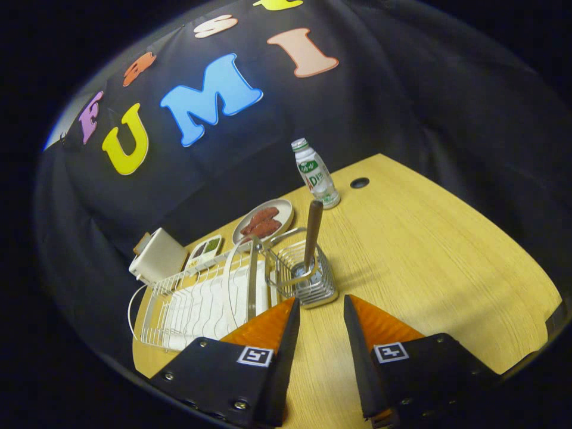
The plate at (282, 213) vs the plastic bottle at (317, 174): is the first one nearer the camera?
nope
What depth would a depth sensor at the camera report for the white box at (157, 257)? Use centimeters. Roughly is fine. Write numbers in words.
fifty-three centimetres
From where this photo was taken, how far away is pixel (208, 152)? Use centimeters. Roughly is fine. Write numbers in words.
sixty-five centimetres
So how far away from us is pixel (479, 206) in this picture? Use centimeters. Roughly is fine. Write numbers in words.
forty-three centimetres
